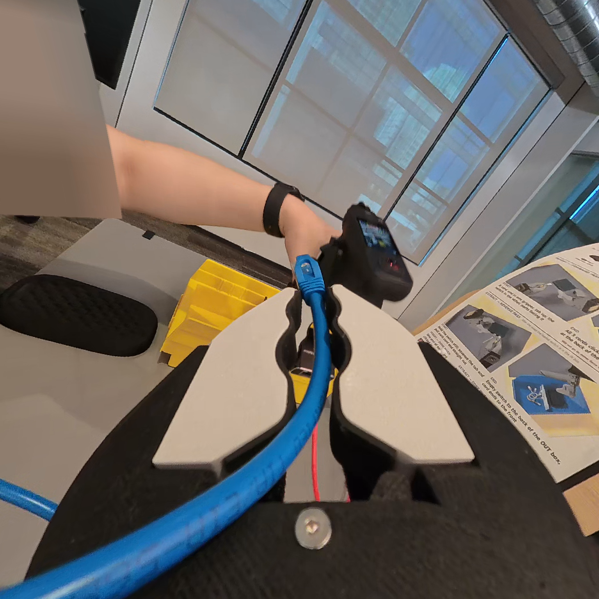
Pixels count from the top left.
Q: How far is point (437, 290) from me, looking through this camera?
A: About 11.5 ft
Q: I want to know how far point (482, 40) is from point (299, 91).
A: About 5.4 ft
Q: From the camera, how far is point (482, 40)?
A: About 8.8 ft
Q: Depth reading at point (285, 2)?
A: About 7.8 ft
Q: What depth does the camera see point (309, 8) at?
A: About 7.9 ft
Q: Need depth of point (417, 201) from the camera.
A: About 10.8 ft
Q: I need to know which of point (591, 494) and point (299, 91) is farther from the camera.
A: Point (299, 91)
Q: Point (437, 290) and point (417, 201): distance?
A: About 3.3 ft
